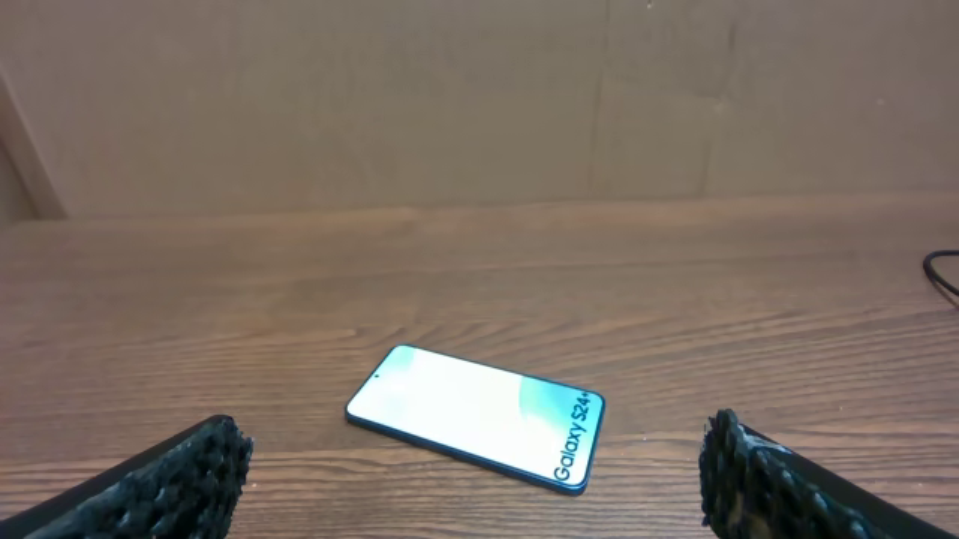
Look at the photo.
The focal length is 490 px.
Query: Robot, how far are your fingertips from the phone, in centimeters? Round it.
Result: 21 cm
